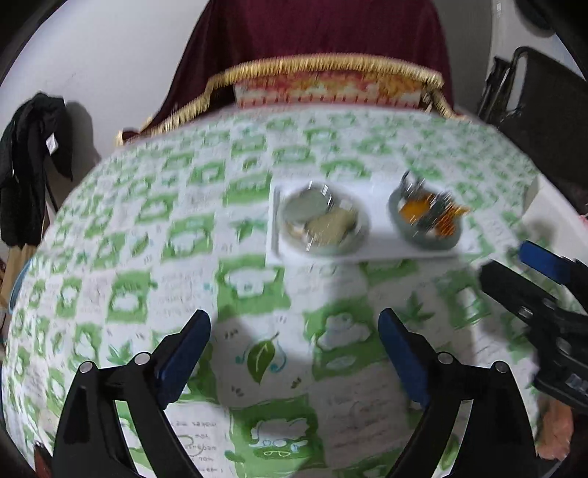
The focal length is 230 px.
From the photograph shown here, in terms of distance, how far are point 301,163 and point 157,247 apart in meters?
0.157

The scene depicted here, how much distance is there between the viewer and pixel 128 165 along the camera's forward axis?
10.43 inches

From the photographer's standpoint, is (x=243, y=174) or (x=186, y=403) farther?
(x=243, y=174)

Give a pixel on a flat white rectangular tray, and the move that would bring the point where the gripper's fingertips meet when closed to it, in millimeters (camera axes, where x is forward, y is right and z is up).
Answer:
(370, 253), offset (22, 53, 32)

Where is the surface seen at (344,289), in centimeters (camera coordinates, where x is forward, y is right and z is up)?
(13.7, 3.1, -2.5)

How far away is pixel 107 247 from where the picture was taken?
16.2 cm

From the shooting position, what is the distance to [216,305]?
0.424 feet

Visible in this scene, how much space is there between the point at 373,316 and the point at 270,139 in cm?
23.3

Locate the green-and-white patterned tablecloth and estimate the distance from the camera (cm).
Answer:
[147, 257], 15.2 cm

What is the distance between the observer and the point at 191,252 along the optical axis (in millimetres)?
153

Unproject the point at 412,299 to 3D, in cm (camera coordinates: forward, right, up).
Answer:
(13.0, 7.5, -3.2)

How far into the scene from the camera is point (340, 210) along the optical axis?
0.548 feet

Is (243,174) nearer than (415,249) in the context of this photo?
No

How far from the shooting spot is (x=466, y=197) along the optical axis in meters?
0.186

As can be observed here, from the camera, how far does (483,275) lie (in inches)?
3.62

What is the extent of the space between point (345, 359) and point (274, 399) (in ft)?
0.142

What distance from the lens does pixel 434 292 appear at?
131mm

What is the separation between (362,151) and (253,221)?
0.151 meters
